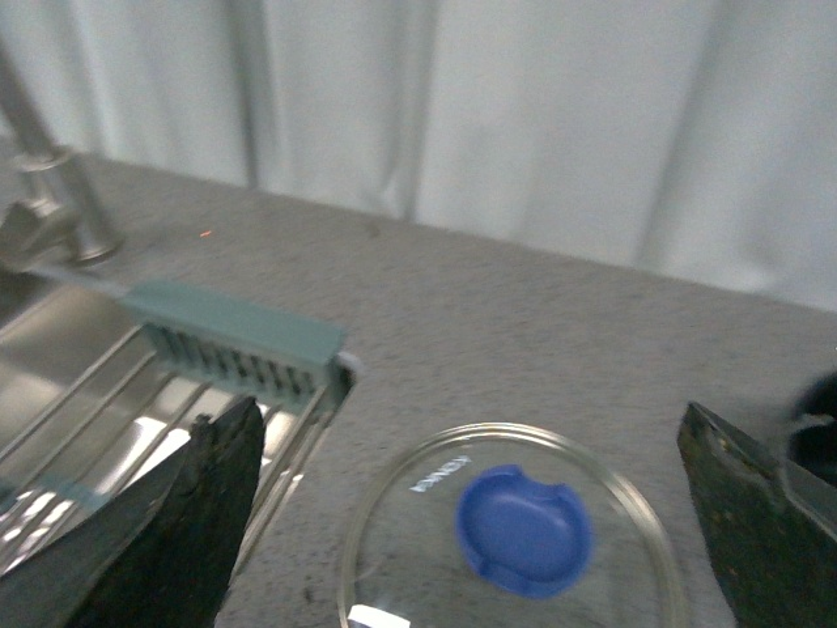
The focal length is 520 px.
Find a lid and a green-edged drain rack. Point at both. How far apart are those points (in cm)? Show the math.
Lid: at (510, 537), depth ~ 22.9 cm
Green-edged drain rack: at (234, 348), depth ~ 39.8 cm
Difference across the image ~ 19.6 cm
Depth difference = 39.8 - 22.9 = 16.9 cm
Total distance = sqrt(difference across the image**2 + depth difference**2) = sqrt(19.6**2 + 16.9**2) = 25.9 cm
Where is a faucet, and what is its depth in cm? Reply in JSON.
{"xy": [59, 195], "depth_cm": 42.0}
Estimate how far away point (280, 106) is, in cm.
45.7
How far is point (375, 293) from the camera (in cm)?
42.6
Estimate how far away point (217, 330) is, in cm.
39.2
